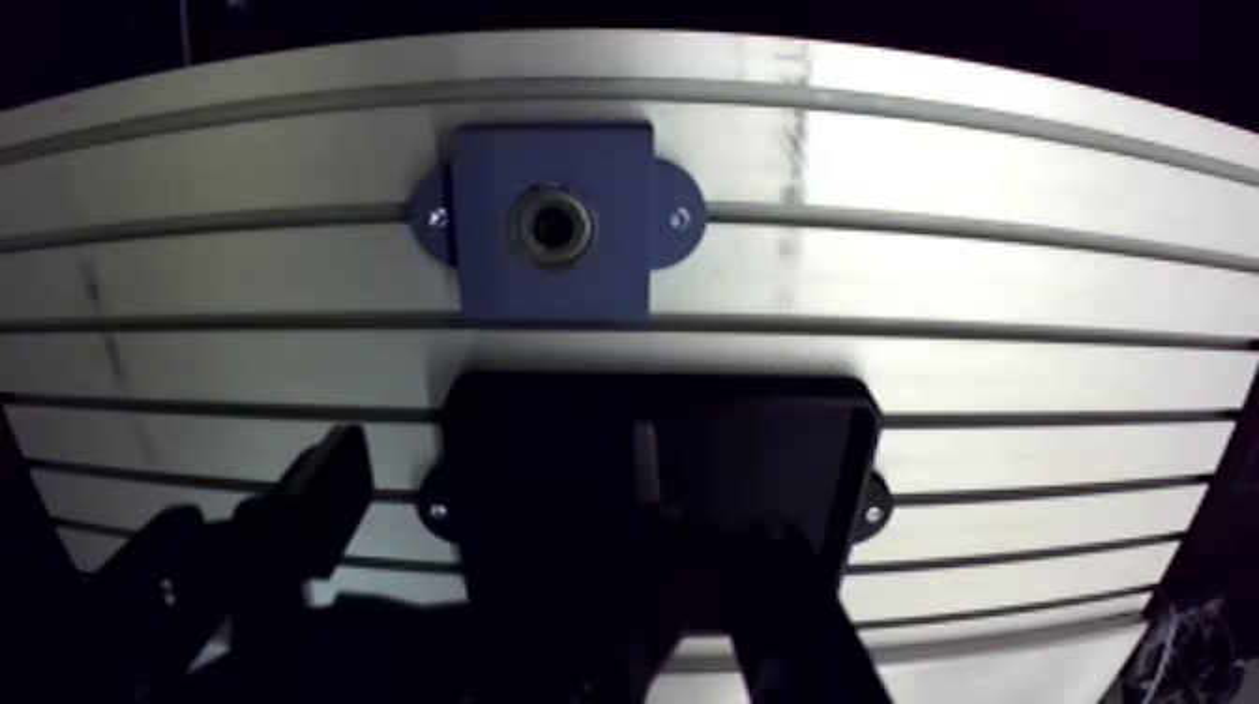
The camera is 284 millimeters above the table.
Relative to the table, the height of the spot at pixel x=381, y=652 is 225 millimeters.
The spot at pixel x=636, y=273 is 26 millimeters above the table.
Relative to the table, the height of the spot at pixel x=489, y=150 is 24 millimeters.
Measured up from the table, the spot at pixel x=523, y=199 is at 26 millimeters.
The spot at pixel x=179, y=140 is 0 millimeters above the table.
